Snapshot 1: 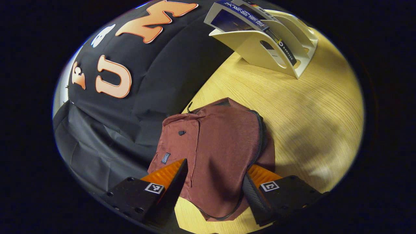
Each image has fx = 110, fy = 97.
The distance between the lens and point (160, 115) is 0.661 m.
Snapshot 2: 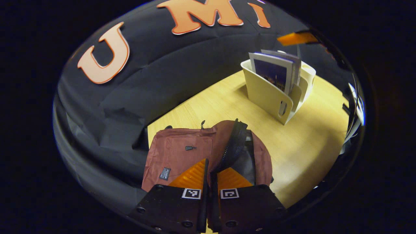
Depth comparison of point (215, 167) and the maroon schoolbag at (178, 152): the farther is the maroon schoolbag at (178, 152).
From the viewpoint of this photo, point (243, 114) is 0.445 m away.
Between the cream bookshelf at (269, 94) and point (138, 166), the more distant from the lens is point (138, 166).
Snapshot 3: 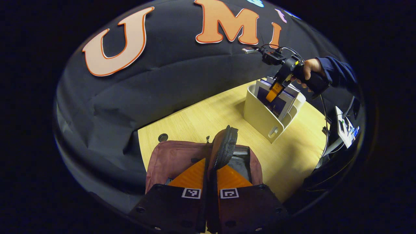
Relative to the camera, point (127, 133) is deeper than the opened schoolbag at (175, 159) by 0.123 m.
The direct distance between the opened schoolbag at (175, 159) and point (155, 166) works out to 0.080 m.
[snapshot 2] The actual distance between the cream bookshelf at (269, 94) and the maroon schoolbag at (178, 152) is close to 0.382 m.
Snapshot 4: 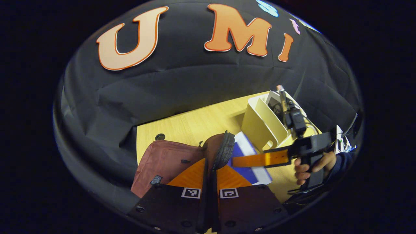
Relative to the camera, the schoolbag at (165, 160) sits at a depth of 0.334 m.
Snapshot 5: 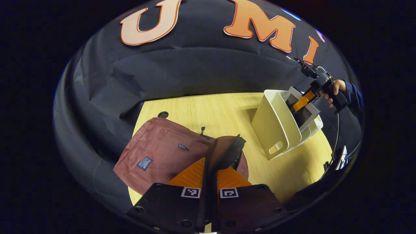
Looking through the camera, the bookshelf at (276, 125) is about 0.300 m away.
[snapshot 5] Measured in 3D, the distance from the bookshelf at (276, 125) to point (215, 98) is 0.391 m.
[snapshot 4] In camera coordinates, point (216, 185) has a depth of 0.077 m.
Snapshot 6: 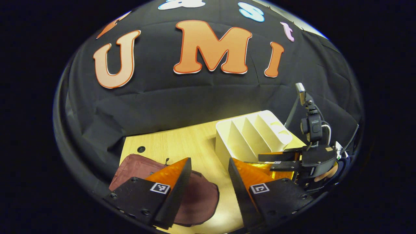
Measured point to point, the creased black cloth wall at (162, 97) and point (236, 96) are 0.456 m apart.
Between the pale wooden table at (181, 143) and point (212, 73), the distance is 0.474 m.
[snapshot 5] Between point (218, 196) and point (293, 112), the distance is 0.444 m.
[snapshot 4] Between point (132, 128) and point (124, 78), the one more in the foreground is point (124, 78).
